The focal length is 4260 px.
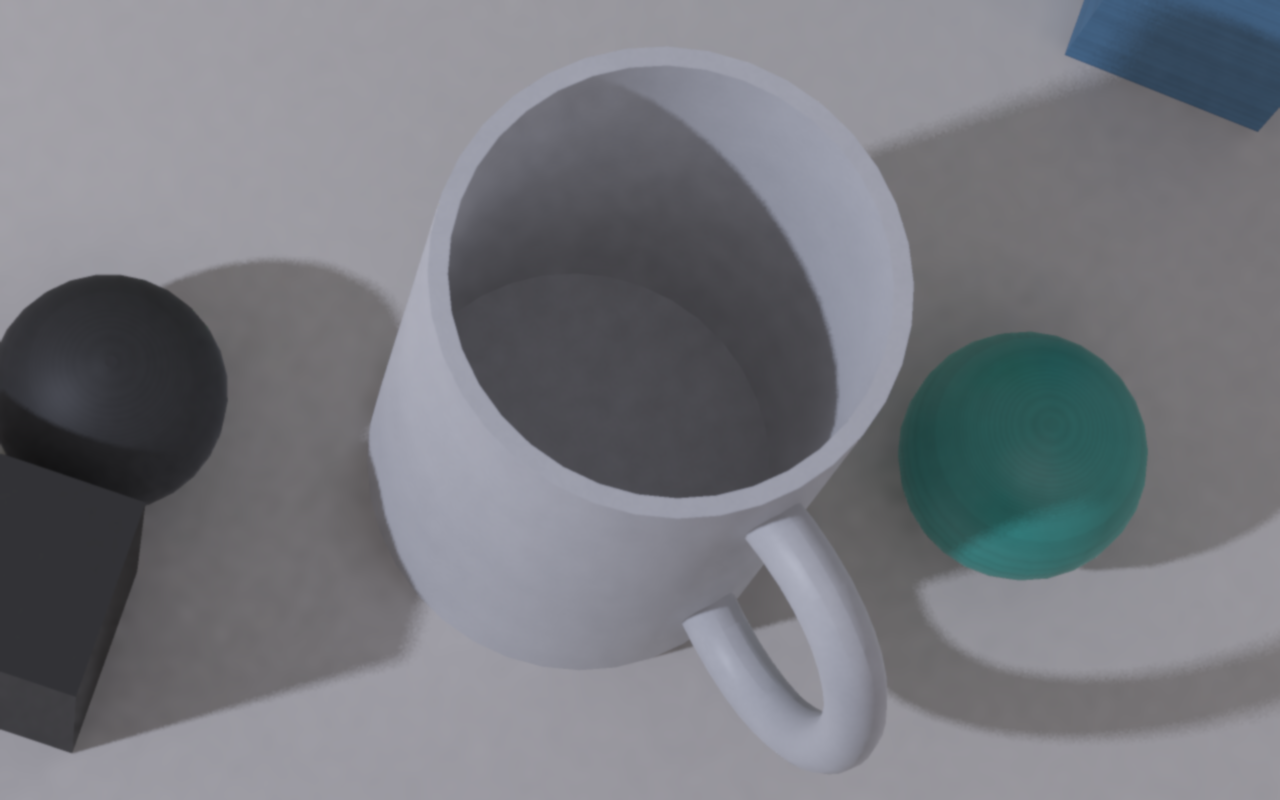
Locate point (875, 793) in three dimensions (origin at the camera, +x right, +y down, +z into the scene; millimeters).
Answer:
(41, 68, 735)

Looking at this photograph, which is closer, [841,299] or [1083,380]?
[841,299]

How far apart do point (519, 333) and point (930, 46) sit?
0.312 ft

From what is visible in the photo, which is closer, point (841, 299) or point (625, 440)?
point (841, 299)

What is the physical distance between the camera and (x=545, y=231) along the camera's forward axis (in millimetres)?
718

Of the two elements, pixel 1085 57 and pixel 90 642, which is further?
pixel 1085 57

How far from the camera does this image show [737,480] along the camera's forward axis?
0.74 meters

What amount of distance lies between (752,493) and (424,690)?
0.12 meters

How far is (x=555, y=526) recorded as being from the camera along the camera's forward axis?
2.109ft

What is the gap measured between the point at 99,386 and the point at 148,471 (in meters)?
0.02

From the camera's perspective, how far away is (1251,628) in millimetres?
752

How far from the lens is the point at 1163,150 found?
2.536 ft

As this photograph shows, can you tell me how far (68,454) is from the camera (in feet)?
2.29

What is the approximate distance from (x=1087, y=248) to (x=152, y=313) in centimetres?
17.4

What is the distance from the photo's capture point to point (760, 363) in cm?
73.5

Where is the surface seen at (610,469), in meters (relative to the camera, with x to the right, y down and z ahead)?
(-0.005, 0.012, 0.739)

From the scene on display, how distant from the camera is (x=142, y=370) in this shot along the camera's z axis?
27.39 inches
